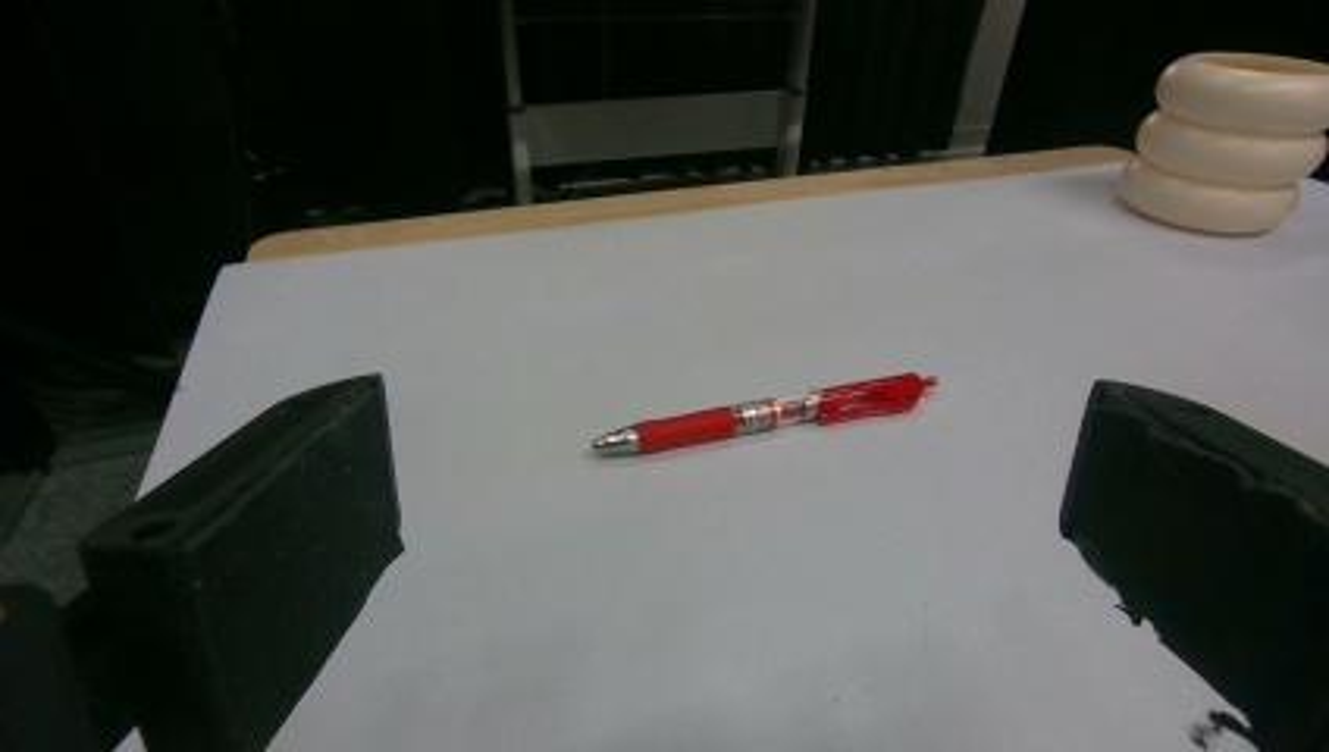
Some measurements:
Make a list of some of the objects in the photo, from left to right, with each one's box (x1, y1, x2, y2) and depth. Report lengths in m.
- gray metal frame: [498, 0, 818, 204]; 1.859 m
- red pen: [592, 373, 937, 457]; 0.282 m
- cream stacked ring object: [1119, 53, 1329, 235]; 0.423 m

